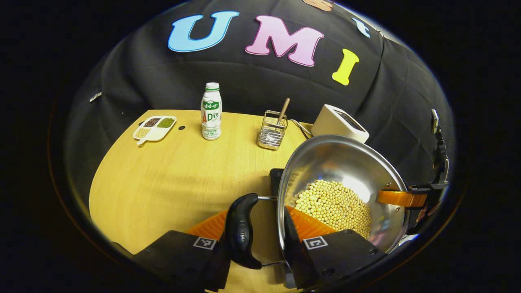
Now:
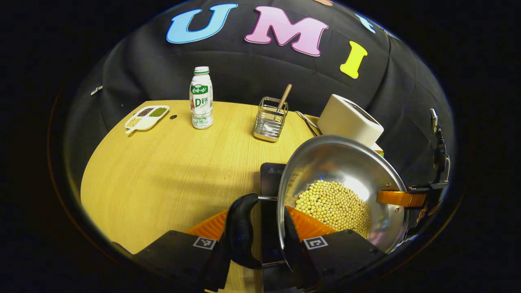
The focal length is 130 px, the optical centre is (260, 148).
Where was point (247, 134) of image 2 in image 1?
[252, 144]
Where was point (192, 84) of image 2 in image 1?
[204, 99]
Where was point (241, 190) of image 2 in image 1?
[254, 191]
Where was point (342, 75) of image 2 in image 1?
[334, 82]
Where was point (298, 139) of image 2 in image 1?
[295, 146]
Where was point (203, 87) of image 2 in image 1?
[215, 103]
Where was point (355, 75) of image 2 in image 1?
[345, 82]
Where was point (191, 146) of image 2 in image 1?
[205, 156]
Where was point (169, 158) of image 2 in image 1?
[186, 167]
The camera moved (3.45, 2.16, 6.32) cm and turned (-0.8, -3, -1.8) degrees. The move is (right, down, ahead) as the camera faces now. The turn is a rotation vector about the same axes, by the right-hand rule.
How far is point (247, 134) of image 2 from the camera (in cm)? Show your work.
In image 1: (252, 144)
Lens distortion: small
With the camera's turn undone = (252, 144) rotated by (0.8, 3, 1.8) degrees = (259, 142)
Shift in x = 259 − 247 = 12 px
Pixels from centre = 259 − 260 = -1 px
Depth = (focal length × move right − pixels from centre × move ahead) / shift = (130 × 3.45 − (-1) × 6.32) / 12 = (448.5 − (-6.32)) / 12 = 454.82 / 12 = 37.9 cm
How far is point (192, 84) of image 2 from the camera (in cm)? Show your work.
In image 1: (204, 99)
Lens distortion: too large to triangulate
Depth ≈ 25.7 cm
